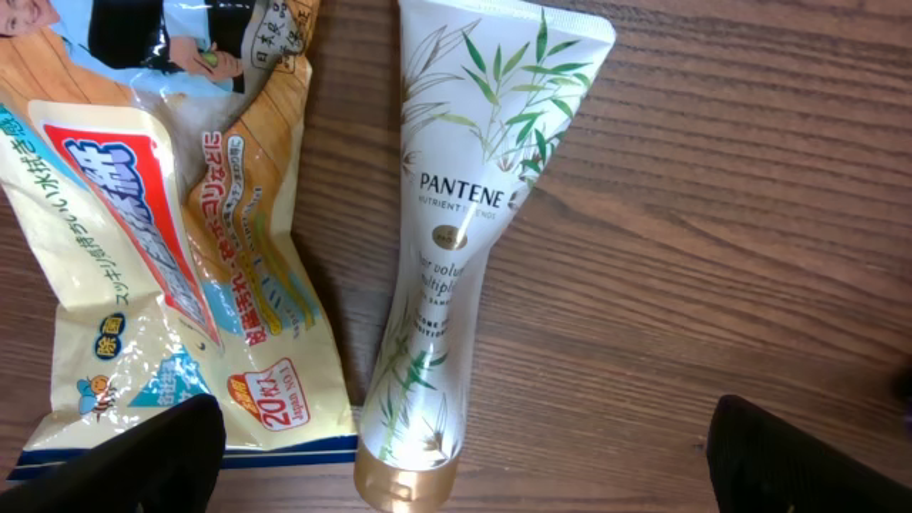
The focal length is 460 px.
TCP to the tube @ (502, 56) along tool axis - 10.1 centimetres
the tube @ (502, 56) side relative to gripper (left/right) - Right
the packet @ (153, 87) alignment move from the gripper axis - Left: 8.8 centimetres, up: 5.8 centimetres
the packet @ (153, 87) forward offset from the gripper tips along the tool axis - 7.1 centimetres
